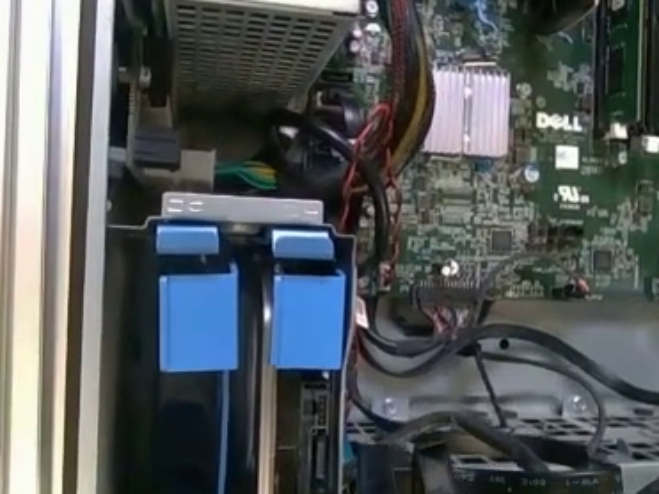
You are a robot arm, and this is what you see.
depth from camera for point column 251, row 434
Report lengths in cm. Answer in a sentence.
Point column 251, row 434 is at a depth of 20.8 cm.
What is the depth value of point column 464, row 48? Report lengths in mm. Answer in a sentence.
Point column 464, row 48 is at a depth of 350 mm.
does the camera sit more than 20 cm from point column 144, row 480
yes
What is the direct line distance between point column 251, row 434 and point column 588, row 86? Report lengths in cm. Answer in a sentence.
Between point column 251, row 434 and point column 588, row 86, the distance is 26.2 cm.
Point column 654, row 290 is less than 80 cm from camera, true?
yes
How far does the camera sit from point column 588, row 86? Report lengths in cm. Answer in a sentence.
The camera is separated from point column 588, row 86 by 36.4 cm.
